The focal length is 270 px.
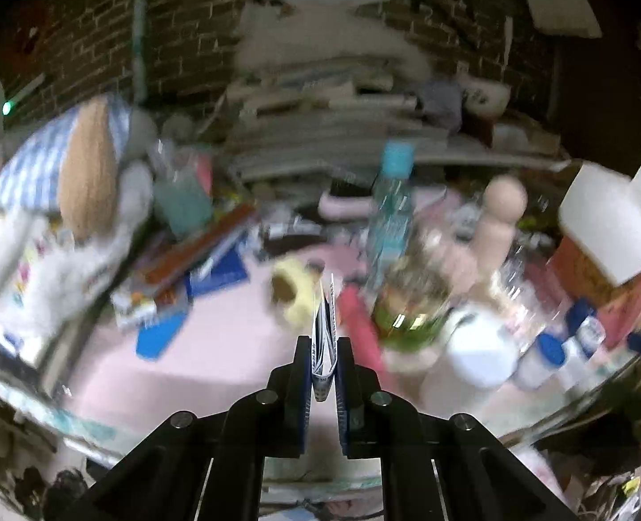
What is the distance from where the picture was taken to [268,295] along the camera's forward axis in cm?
21.6

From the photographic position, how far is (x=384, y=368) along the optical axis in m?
0.151

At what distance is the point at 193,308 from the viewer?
0.201m

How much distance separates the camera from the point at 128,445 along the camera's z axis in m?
0.105

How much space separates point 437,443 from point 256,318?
16.0 cm

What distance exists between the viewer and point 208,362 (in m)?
0.162

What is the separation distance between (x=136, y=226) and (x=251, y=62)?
0.336 m

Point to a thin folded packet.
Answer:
(324,328)

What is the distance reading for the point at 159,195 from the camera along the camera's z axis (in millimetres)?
227

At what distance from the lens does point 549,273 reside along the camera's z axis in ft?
0.816

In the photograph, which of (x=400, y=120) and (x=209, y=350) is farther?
(x=400, y=120)

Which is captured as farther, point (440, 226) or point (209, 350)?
point (440, 226)

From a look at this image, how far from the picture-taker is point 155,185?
225 mm

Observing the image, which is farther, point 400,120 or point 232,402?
point 400,120

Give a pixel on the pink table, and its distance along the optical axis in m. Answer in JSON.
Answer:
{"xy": [212, 328], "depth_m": 0.186}

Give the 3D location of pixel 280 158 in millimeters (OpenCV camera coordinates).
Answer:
(-50, -129, 329)

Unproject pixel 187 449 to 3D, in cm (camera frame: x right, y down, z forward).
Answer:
(-3.4, 4.8, 5.1)

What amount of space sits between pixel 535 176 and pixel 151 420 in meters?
0.556

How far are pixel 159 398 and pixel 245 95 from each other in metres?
0.401
